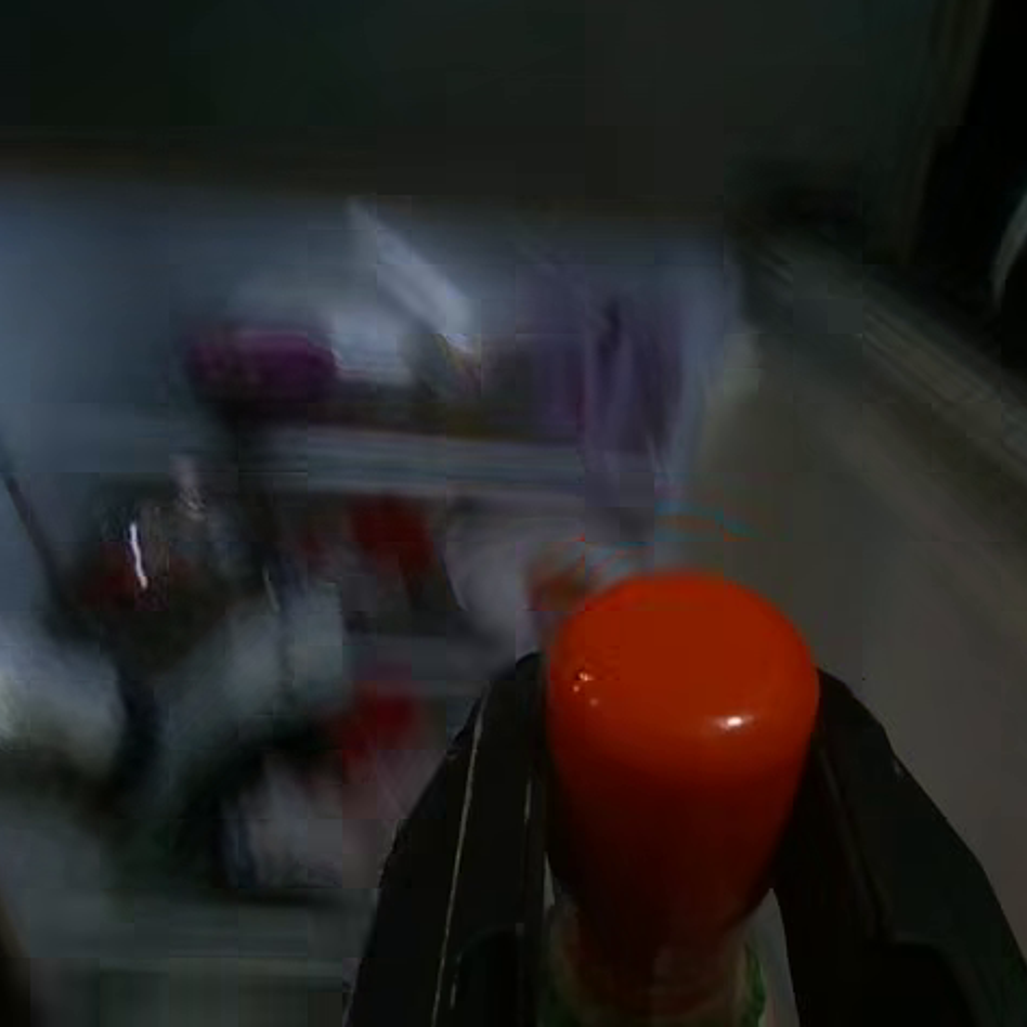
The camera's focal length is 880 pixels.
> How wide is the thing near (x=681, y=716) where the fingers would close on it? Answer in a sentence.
I'd put it at 0.8 inches.
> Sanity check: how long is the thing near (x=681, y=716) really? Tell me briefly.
Approximately 1.4 inches.
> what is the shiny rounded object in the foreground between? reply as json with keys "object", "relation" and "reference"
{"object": "shiny orange-red rounded object", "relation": "between", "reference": "black gripper fingers"}
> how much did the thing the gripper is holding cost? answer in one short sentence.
i can't tell its price from the photo.
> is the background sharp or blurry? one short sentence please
the background is very blurry, with streaks that look like motion blur.
